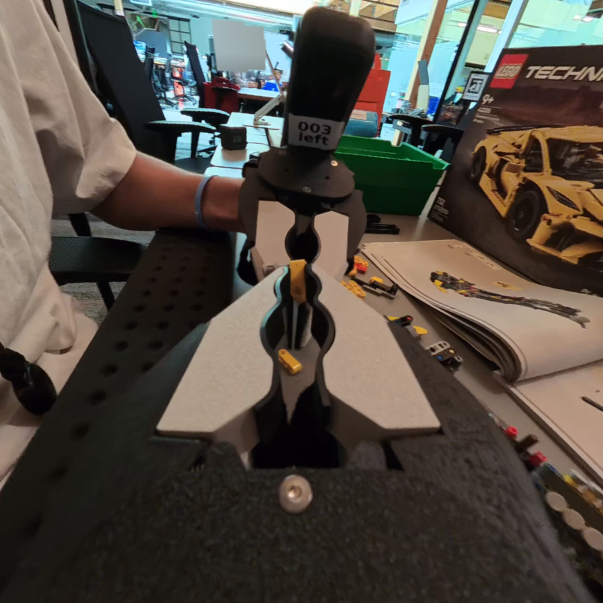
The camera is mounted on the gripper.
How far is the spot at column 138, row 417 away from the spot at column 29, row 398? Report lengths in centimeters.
About 16.3 cm.

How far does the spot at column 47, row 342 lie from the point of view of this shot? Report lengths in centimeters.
About 21.7 cm.

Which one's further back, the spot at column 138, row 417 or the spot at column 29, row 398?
The spot at column 29, row 398.

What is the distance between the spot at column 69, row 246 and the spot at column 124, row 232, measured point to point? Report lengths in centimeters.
About 152.3 cm.

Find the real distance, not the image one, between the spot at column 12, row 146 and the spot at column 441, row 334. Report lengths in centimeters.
About 38.5 cm.

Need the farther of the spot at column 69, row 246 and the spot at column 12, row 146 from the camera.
The spot at column 69, row 246.

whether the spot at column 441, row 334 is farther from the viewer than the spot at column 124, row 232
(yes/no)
No.

